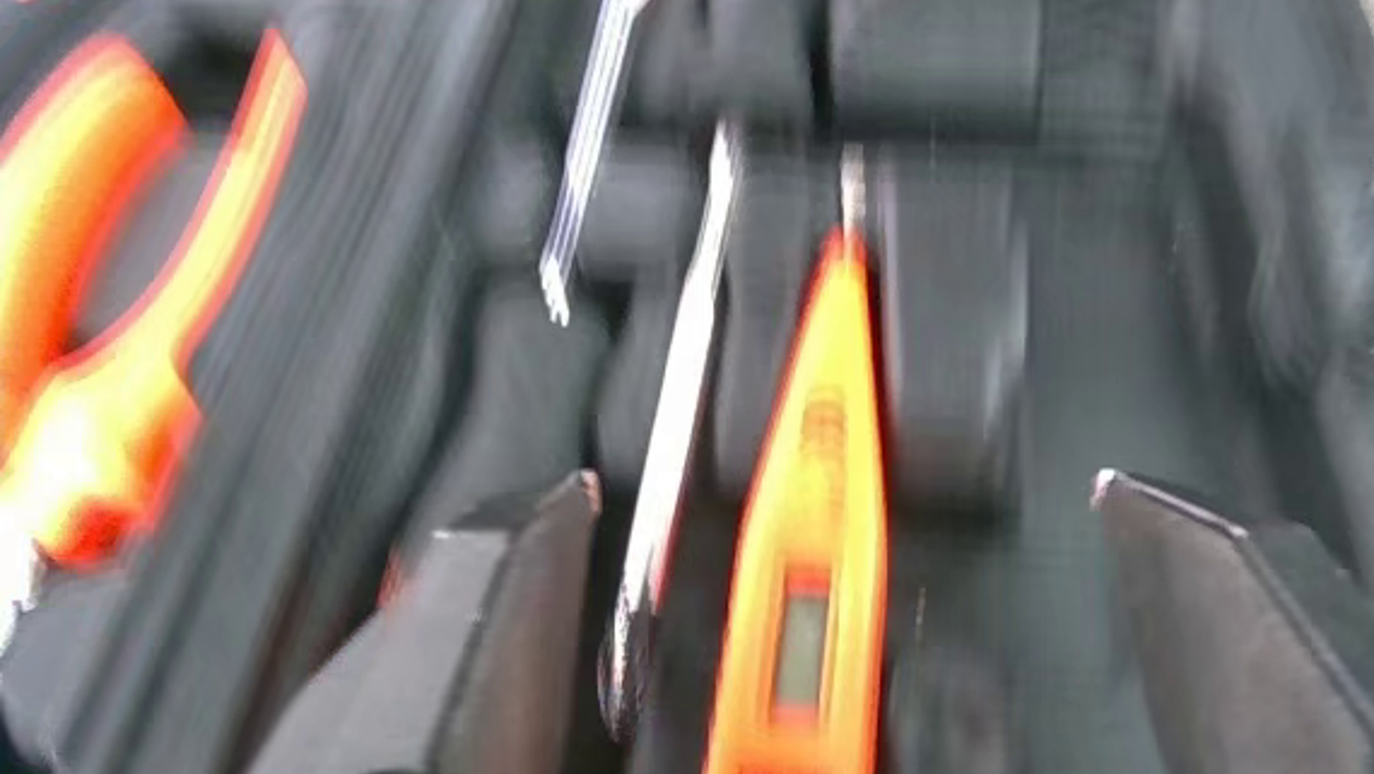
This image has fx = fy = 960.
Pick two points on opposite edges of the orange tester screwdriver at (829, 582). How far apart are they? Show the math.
Physical size ≈ 1.7 cm
Edge pixels: (735, 569), (885, 591)
Size in the image = √((885 - 735)² + (591 - 569)²) = 152 px
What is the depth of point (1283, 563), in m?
0.086
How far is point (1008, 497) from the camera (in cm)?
12.6
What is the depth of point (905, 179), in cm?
14.4
